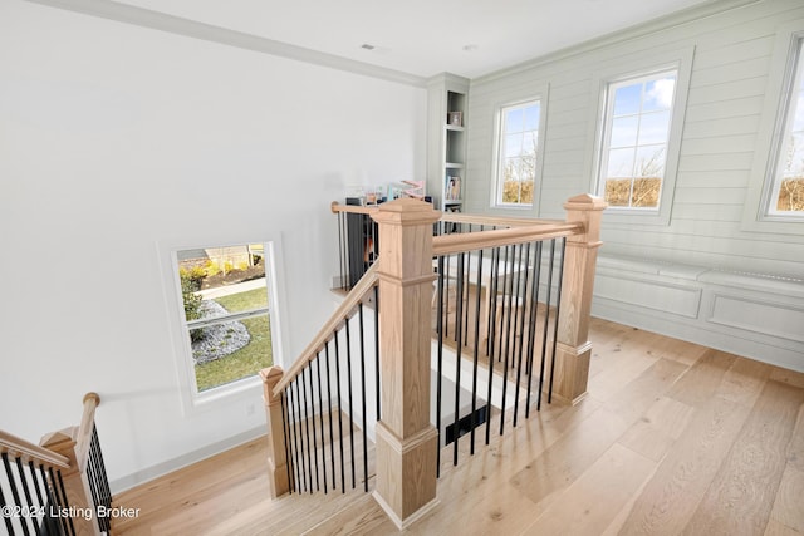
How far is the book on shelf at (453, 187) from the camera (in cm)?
448.0
